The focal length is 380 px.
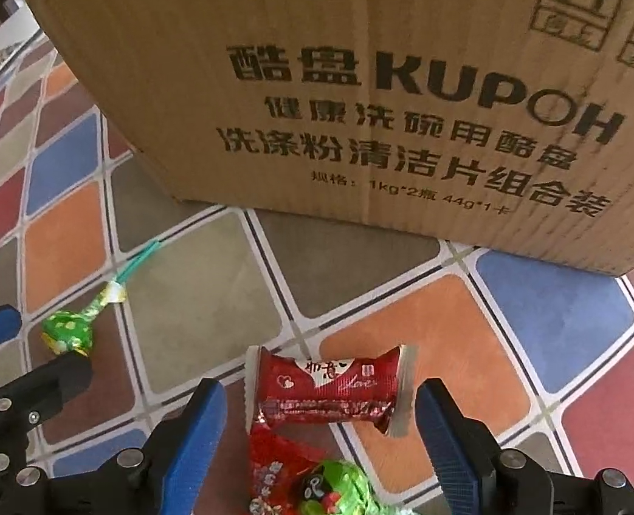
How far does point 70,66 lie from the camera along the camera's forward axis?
0.095m

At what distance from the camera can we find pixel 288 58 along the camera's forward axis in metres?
0.085

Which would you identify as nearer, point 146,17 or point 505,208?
point 146,17

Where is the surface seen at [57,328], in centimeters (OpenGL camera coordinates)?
(-11.7, -3.0, -13.7)

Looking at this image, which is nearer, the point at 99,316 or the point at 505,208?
the point at 505,208

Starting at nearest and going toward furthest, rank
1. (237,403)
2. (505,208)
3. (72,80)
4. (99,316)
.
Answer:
(505,208) < (237,403) < (99,316) < (72,80)

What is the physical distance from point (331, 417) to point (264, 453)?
28 mm

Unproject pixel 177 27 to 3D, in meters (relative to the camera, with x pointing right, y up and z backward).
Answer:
(-0.036, 0.060, -0.079)

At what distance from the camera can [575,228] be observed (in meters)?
0.113

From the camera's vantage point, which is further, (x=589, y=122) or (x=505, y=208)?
(x=505, y=208)

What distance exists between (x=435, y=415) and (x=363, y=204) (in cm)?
8.3

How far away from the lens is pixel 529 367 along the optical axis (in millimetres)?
130

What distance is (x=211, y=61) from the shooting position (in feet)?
0.294

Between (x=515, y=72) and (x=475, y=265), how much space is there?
0.097 meters

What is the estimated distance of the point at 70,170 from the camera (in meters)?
0.213

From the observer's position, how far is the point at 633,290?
135 mm

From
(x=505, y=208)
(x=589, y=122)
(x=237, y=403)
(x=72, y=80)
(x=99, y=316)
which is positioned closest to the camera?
(x=589, y=122)

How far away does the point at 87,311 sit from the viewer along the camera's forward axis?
150 mm

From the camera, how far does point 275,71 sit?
0.295 feet

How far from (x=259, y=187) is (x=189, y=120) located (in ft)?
0.141

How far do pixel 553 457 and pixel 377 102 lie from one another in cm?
14.5

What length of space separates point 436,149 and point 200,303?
11.5cm

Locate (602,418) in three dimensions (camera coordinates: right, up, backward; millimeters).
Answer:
(123, -66, -114)
